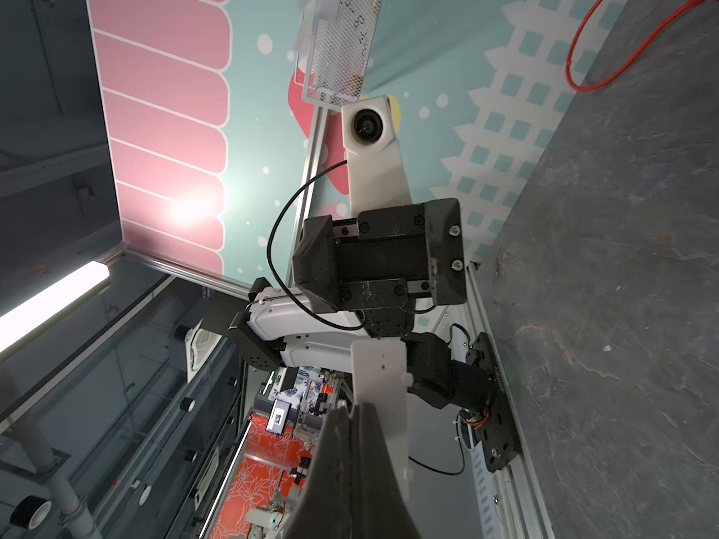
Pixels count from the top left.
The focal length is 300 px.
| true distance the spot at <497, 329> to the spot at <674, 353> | 27.9 cm |
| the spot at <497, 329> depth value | 52.8 cm |
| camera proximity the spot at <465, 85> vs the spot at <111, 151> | The spot at <465, 85> |
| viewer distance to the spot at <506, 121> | 56.8 cm |
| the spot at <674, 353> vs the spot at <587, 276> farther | The spot at <587, 276> |
